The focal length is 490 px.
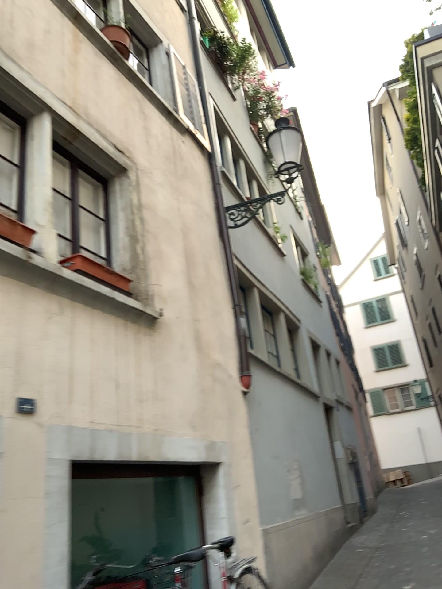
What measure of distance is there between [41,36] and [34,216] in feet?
5.09

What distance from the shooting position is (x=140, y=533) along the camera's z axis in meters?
4.13

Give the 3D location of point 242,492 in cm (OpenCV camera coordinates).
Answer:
(17, 175, 432)

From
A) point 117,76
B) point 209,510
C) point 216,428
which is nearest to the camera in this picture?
point 209,510

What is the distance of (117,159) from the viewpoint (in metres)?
4.22

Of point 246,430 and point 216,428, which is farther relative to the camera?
point 246,430

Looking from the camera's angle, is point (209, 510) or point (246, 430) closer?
point (209, 510)

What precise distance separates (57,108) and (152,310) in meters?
1.64

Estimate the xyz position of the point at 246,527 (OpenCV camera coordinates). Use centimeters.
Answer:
(21, 200, 422)

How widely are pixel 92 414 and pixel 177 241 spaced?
2.16 meters

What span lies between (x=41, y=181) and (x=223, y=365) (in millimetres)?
2443

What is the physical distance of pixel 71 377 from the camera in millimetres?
2959

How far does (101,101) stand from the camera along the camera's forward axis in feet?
14.1

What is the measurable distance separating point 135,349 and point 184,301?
3.22 ft

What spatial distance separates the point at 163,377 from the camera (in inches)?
151

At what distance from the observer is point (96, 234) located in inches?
159

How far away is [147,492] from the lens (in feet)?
14.0

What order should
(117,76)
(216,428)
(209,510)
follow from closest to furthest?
(209,510), (216,428), (117,76)

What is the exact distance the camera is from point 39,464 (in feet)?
8.40

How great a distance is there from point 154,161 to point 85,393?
2725 mm

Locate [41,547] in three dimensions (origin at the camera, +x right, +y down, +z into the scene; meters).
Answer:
(-0.88, 1.25, 2.42)

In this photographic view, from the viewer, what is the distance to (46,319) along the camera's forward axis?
114 inches
